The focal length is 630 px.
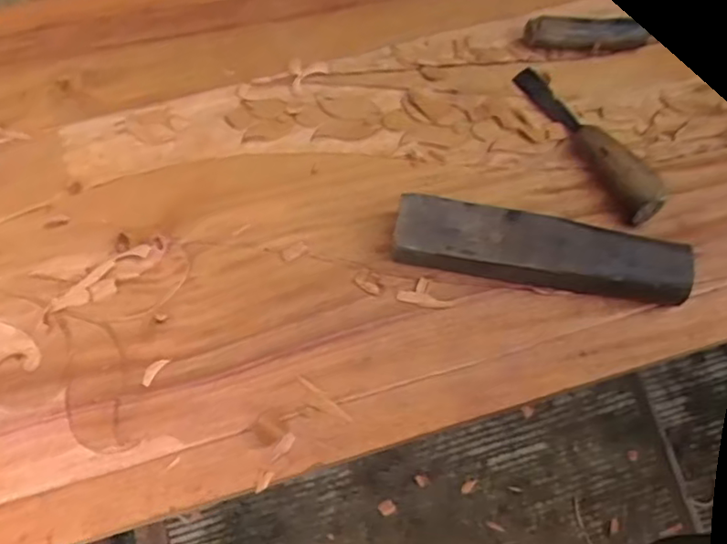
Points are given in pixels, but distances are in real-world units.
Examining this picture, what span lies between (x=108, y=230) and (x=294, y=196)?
7.06 inches

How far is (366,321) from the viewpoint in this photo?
0.565m

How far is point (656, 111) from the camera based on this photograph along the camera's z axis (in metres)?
0.640

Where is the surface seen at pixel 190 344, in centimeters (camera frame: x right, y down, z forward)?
(-15.4, 6.4, 55.7)

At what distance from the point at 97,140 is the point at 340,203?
263mm

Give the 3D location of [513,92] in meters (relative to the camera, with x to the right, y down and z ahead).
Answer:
(0.155, -0.185, 0.648)

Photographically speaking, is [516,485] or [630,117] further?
[516,485]

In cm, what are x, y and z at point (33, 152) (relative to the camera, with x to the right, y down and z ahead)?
(-33.2, -12.0, 63.0)

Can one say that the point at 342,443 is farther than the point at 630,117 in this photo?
No

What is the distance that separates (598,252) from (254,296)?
0.306m

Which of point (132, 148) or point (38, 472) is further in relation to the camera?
point (132, 148)

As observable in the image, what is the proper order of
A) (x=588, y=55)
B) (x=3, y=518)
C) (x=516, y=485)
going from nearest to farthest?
(x=3, y=518)
(x=588, y=55)
(x=516, y=485)

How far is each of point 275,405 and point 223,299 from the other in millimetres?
109

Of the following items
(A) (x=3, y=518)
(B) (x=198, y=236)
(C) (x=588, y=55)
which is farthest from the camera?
(C) (x=588, y=55)

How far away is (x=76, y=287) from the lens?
576 mm

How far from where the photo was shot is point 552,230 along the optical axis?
0.551 m

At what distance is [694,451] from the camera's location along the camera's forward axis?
53.03 inches

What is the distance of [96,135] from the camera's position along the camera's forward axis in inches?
25.42

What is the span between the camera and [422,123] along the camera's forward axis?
644 mm

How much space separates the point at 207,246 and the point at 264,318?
0.092 meters

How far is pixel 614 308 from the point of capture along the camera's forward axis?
1.833 feet

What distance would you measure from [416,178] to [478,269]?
0.115 m

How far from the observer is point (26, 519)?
500 millimetres
